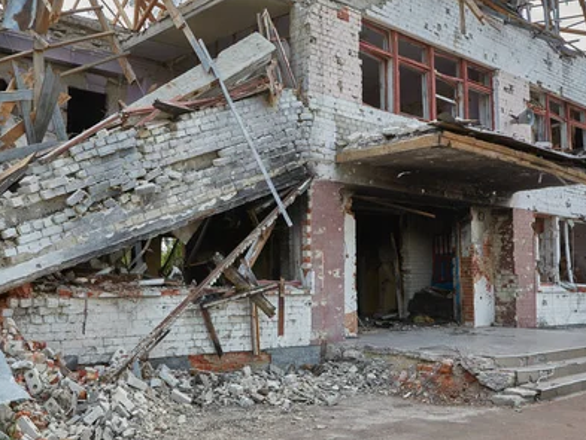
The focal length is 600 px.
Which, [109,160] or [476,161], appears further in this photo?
[476,161]

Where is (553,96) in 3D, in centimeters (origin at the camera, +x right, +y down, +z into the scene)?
(604, -287, 1426)

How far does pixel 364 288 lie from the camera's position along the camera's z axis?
1389 cm

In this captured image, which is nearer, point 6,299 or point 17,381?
point 17,381

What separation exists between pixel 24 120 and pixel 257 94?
10.5ft

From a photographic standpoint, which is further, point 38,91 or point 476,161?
point 476,161

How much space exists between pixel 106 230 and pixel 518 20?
1021cm

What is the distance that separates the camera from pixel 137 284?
733 cm

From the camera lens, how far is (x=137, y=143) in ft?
24.7

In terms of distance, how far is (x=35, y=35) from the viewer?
715cm

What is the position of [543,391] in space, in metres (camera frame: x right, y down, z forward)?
(2.95, 2.02, 7.23)

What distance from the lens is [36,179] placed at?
6.72 m

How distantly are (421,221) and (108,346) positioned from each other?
796 centimetres

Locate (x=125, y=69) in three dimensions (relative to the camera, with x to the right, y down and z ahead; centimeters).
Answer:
(-244, -219, 870)

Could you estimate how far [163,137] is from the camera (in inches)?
306

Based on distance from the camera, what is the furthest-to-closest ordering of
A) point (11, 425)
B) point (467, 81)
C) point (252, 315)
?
1. point (467, 81)
2. point (252, 315)
3. point (11, 425)

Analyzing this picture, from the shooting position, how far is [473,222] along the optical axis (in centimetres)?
1205

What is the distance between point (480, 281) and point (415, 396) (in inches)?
209

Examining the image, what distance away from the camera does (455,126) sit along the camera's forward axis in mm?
7650

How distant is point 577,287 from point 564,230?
1.34m

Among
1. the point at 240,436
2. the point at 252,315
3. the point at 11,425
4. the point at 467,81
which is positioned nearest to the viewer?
the point at 11,425

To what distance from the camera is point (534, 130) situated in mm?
13784

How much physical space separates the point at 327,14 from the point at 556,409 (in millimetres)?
6418
